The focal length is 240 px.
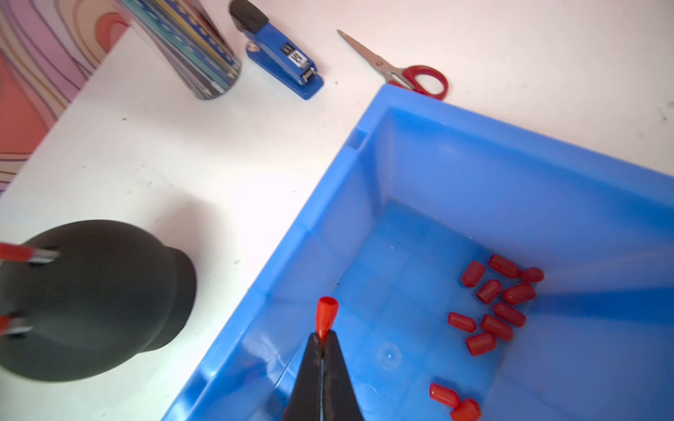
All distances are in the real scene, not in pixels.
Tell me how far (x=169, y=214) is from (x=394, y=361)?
11.61 inches

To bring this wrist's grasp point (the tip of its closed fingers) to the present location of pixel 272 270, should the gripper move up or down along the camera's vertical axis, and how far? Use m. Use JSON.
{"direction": "up", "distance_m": 0.019}

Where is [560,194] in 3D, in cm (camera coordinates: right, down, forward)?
(11.1, -0.7, 11.1)

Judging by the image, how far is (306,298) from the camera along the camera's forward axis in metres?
0.172

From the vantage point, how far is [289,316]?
162mm

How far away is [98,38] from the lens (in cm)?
49.0

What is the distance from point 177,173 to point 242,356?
0.271 m

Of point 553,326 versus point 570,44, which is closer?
point 553,326

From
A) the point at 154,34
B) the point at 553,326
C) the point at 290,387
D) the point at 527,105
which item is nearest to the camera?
the point at 553,326

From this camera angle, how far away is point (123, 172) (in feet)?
1.134

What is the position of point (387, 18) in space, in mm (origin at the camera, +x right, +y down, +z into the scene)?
(86, -247, 325)

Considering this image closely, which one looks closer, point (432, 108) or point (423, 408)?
point (432, 108)

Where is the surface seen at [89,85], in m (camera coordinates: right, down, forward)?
(-0.459, -0.226, 0.458)

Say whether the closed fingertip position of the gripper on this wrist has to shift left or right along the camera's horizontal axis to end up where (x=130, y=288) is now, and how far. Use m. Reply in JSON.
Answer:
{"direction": "left", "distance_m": 0.154}

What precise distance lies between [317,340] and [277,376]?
5.46 inches

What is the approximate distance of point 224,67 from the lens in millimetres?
325

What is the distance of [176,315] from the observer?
0.226 m

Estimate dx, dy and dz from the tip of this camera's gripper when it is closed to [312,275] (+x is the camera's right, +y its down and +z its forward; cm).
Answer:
(-1.0, -0.8, 6.9)

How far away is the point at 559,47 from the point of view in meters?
0.249

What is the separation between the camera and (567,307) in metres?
0.146

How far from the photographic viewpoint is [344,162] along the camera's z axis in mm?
143

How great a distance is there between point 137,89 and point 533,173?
0.553 m

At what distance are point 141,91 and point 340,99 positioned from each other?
359 mm

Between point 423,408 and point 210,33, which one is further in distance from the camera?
point 210,33

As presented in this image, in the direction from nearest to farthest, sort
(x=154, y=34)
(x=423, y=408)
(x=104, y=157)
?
1. (x=423, y=408)
2. (x=154, y=34)
3. (x=104, y=157)

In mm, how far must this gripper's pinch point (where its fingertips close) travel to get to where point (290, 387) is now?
138

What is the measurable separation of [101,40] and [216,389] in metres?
0.698
